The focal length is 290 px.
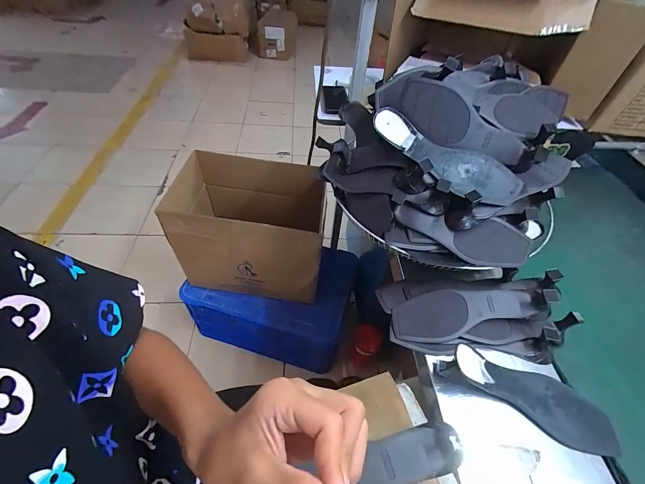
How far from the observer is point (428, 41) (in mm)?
986

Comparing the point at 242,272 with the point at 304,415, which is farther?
the point at 242,272

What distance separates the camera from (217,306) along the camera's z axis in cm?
100.5

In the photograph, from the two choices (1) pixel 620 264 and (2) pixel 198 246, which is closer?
(1) pixel 620 264

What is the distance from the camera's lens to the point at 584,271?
0.595 meters

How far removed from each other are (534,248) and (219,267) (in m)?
0.824

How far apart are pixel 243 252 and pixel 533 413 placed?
0.723 metres

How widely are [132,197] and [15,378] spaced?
1840mm

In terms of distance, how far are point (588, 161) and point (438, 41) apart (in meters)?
0.670

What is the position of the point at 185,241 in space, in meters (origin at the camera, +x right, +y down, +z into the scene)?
(-0.397, -0.002, 0.854)

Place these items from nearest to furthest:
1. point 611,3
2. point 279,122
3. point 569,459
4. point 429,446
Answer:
point 429,446 → point 569,459 → point 611,3 → point 279,122

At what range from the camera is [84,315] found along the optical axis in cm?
28.2

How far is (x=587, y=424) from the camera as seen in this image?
399 mm

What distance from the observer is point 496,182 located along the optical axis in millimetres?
462

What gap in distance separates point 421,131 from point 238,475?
0.482 m

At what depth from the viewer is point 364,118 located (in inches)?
22.51

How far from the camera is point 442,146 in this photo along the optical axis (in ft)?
1.556

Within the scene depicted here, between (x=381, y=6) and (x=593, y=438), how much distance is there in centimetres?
245.4

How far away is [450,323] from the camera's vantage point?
18.19 inches

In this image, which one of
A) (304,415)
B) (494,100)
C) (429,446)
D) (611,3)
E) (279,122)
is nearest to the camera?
(304,415)

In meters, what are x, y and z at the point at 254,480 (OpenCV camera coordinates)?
(-0.040, 0.140, 0.172)

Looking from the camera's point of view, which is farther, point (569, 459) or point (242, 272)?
point (242, 272)

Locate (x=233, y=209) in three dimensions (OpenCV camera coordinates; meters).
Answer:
(-0.348, -0.128, 1.151)
